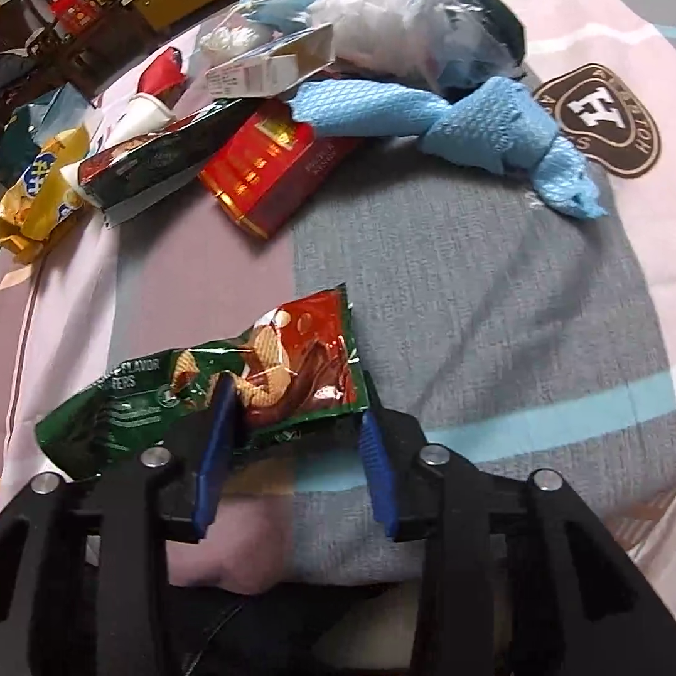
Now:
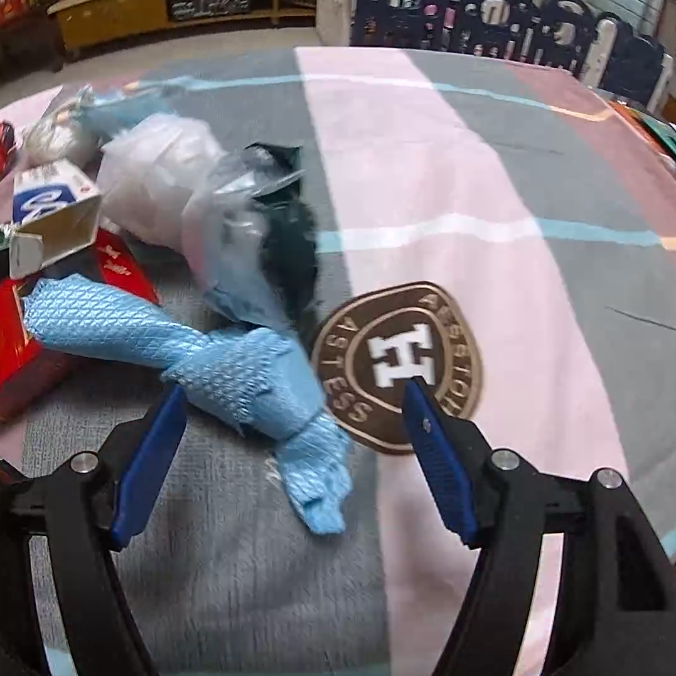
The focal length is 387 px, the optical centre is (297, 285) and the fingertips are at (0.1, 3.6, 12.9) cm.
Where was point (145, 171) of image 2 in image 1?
[358, 8]
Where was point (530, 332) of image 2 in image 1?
out of view
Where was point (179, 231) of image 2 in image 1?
[402, 38]
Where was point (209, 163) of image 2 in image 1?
out of view
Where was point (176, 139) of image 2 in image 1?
out of view
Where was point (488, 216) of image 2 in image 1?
[618, 27]
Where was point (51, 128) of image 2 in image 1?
[228, 32]
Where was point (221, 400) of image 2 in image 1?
[484, 133]
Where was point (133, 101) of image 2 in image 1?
out of view
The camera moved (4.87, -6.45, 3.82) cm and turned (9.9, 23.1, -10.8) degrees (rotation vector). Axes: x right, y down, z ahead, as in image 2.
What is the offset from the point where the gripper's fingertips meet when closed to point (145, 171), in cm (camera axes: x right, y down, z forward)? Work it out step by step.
Match in image 1: (358, 8)
Lens distortion: too large to triangulate
Depth ≈ 14.7 cm
Right of the camera ≈ -6.4 cm
Down from the camera ≈ -4.7 cm
From the fingertips = (right, down, depth) − fingertips = (-6.4, -4.7, 14.7) − (0.1, 3.6, 12.9) = (-6.5, -8.3, 1.8) cm
Between the fingers? no
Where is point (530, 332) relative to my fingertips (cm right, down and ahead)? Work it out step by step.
Match in image 1: out of view, so can't triangulate
Depth ≈ 16.6 cm
Right of the camera ≈ 11.6 cm
Down from the camera ≈ 2.4 cm
From the fingertips = (right, down, depth) − fingertips = (11.6, 2.4, 16.6) − (0.1, 3.6, 12.9) = (11.5, -1.2, 3.7) cm
Between the fingers? no
